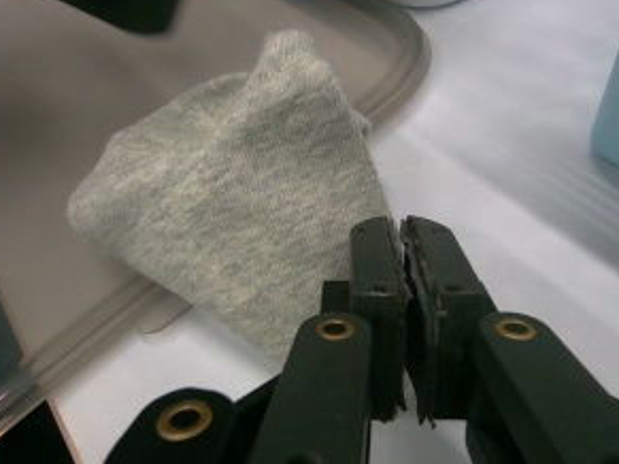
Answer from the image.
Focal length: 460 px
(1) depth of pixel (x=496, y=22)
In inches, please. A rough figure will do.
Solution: 7
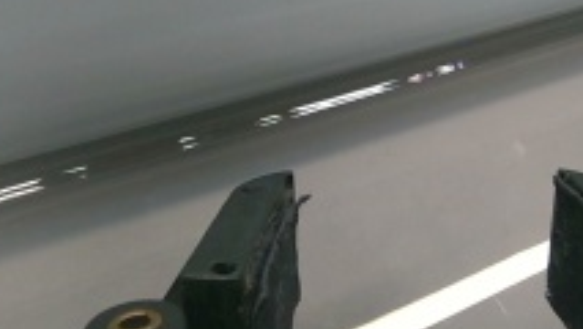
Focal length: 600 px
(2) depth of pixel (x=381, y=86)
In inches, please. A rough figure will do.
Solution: 7
